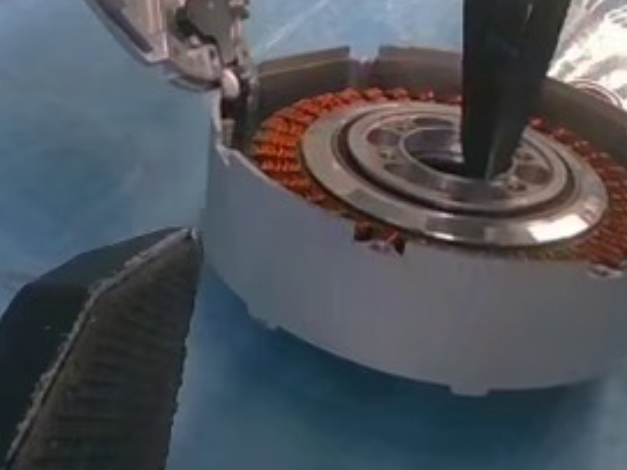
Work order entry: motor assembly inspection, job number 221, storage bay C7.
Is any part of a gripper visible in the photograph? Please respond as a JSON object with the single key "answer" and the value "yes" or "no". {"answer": "yes"}
Work out which of the motor housing located at (433, 306) and pixel (38, 448) is closer to the camera. pixel (38, 448)
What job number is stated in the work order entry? Job number 221
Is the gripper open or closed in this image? It is open.
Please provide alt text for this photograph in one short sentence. A round grey housing with copper-coloured windings and a metal centre rests on a blue surface between two black gripper fingers.
I need to know which is nearer the camera, pixel (348, 174) or pixel (422, 38). pixel (348, 174)
is pixel (61, 427) nearer to camera compared to pixel (378, 322)
Return a boolean. true
